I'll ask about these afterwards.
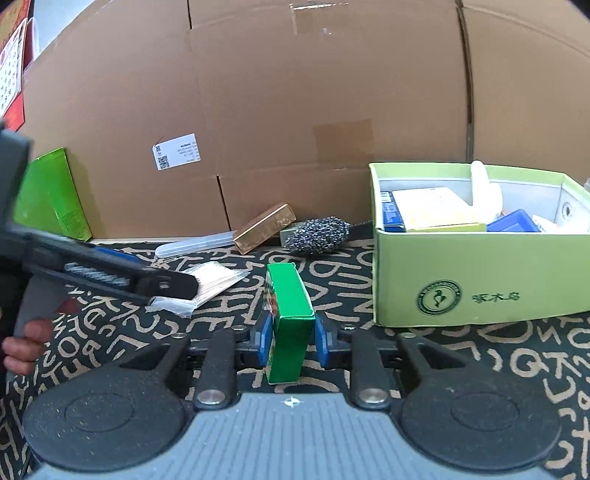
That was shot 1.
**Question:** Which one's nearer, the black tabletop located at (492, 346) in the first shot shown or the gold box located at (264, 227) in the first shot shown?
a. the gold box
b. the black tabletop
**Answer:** b

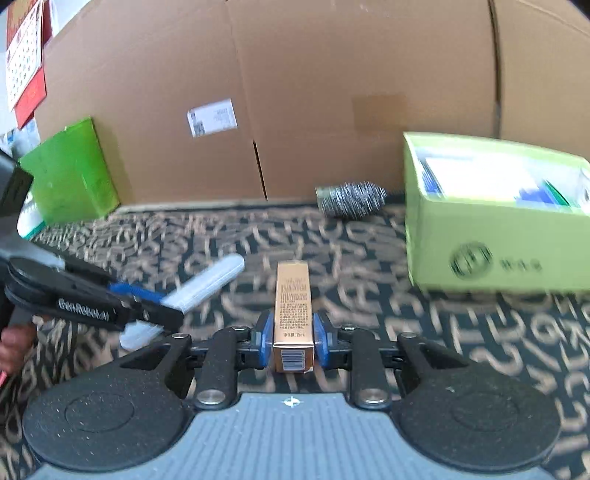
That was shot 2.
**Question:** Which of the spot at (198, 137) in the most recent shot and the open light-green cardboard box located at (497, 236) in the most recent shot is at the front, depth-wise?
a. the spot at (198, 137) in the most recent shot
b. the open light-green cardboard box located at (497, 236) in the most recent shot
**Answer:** b

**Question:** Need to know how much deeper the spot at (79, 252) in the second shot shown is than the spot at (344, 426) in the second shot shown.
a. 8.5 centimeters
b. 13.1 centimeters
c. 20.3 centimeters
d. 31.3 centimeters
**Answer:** d

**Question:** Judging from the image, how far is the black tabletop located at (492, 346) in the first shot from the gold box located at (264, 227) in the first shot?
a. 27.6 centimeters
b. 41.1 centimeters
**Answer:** a

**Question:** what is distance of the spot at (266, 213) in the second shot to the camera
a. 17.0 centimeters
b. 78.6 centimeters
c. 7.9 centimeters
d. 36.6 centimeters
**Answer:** d

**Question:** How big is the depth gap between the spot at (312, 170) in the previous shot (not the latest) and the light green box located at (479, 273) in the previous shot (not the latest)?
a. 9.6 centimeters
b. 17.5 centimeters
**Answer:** b

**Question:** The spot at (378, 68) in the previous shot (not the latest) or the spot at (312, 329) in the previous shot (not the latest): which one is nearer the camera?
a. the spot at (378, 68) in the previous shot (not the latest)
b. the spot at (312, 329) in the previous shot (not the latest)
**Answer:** b

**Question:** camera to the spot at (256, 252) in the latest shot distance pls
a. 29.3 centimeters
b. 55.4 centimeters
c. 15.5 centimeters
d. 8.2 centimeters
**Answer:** a

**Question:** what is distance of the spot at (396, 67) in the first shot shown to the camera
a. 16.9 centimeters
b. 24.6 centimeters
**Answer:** b

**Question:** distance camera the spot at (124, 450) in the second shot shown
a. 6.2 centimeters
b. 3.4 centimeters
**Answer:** b

